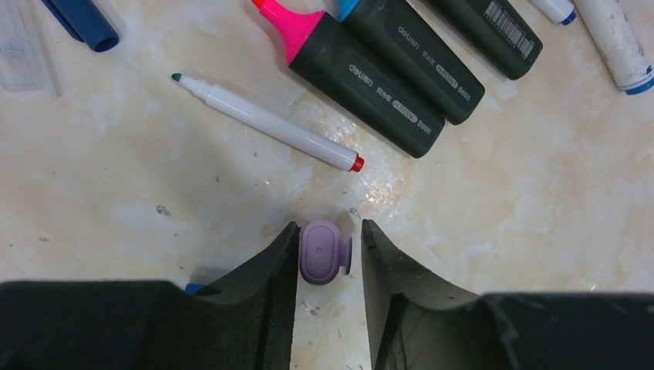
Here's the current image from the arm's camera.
**Compute the depth of the point at (281, 268) in camera coordinates. [metres] Answer in a sentence.**
The depth is 0.09m.

**Compute the depth of the point at (377, 107) in camera coordinates. [metres] Answer in a sentence.**
The depth is 0.14m.

**Compute the depth of the point at (89, 209) in camera coordinates. [metres] Answer in a sentence.**
The depth is 0.13m.

**Compute the depth of the point at (58, 176) in camera coordinates. [metres] Answer in a sentence.**
The depth is 0.13m.

**Compute the depth of the point at (505, 82) in camera coordinates. [metres] Answer in a sentence.**
The depth is 0.17m.

